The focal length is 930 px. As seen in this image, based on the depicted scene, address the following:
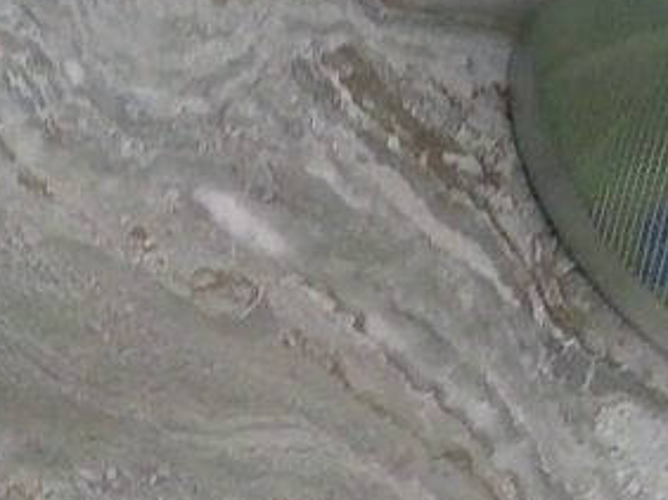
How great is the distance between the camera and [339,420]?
0.270 meters

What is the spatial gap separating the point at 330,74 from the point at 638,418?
0.161 meters

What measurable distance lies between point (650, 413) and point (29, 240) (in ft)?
0.701

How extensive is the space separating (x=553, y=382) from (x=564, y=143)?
86 millimetres

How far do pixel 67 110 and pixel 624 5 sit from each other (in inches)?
7.38

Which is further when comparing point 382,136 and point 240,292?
point 382,136

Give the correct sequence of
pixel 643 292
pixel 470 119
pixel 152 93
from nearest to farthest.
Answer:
pixel 152 93
pixel 643 292
pixel 470 119

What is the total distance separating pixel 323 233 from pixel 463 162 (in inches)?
2.87

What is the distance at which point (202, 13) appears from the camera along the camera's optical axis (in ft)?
1.073

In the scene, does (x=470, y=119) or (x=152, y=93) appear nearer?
(x=152, y=93)

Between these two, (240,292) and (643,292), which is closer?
(240,292)

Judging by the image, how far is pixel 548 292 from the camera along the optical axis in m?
0.332

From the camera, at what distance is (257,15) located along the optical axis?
1.109 feet

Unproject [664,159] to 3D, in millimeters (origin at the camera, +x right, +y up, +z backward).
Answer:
(104, 28, -300)

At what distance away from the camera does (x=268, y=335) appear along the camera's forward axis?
0.274 meters

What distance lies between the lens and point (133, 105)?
0.294 meters

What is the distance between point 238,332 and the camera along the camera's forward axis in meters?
0.270

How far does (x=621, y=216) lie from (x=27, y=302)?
19.6 centimetres

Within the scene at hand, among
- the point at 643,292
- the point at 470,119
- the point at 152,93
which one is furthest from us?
the point at 470,119

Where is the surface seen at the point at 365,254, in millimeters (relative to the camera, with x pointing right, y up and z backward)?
(10, -2, -305)

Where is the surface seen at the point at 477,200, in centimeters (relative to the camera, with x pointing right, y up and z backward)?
(5.1, 1.8, -33.9)

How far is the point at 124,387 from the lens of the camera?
0.810 feet

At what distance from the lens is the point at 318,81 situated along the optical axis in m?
0.335
